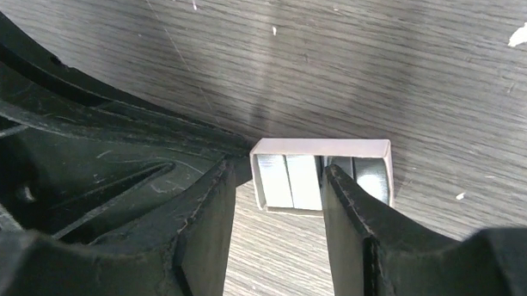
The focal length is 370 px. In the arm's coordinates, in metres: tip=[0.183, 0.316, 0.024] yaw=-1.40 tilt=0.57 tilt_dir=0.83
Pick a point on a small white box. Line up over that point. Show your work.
Small white box: at (288, 159)
Where the gripper would land: (280, 169)
Offset right in the picture ~ 0.003 m
Offset up in the picture ~ 0.005 m
Picture right, in the arm's axes = (cos(yaw), sin(yaw)) = (cos(-1.40), sin(-1.40)) = (0.170, -0.985)
Picture up, in the arm's axes = (-sin(yaw), cos(yaw)) = (0.985, 0.170)
Move = offset right * picture right + offset up * picture up = 0.003 * (0.170, -0.985) + 0.005 * (0.985, 0.170) = (0.005, -0.002) m
New position = tip + move = (0.183, 0.316) + (0.005, -0.002) = (0.188, 0.314) m
Length of the move = sqrt(0.005**2 + (-0.002)**2) = 0.005 m
Lined up to begin with (within 0.02 m)? 0.005 < 0.02, so yes
